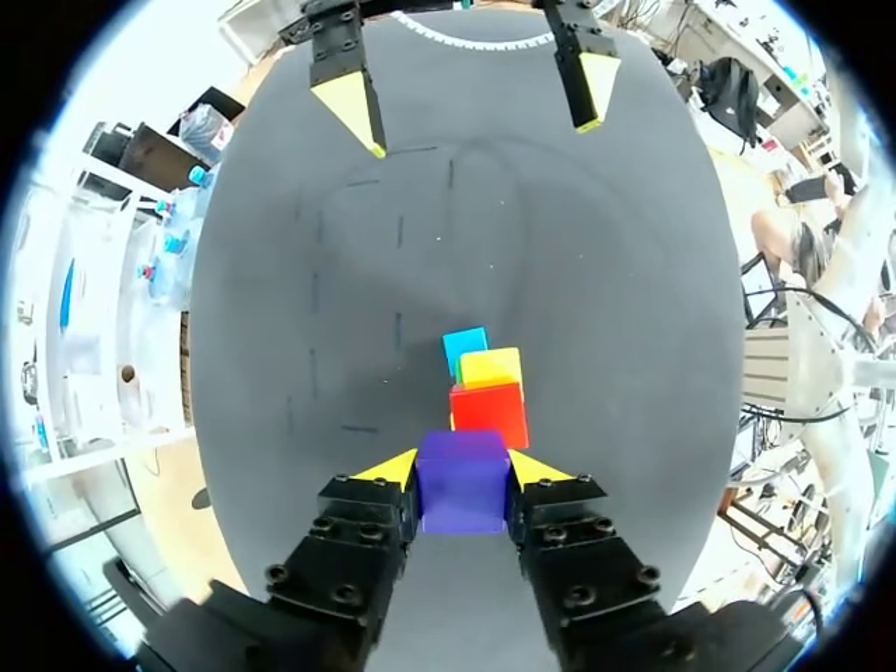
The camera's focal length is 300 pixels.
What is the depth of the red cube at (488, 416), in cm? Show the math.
Physical span ≈ 3.0 cm
Edge pixels: (454, 418), (524, 415)
Span in the image = √((524 − 454)² + (418 − 415)²) = 70 px
Distance = focal length × physical span / span in the image = 300 × 3.0 / 70 = 12.9 cm
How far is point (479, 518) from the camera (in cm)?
8.5
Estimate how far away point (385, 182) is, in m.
0.248
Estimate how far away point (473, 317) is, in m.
0.241
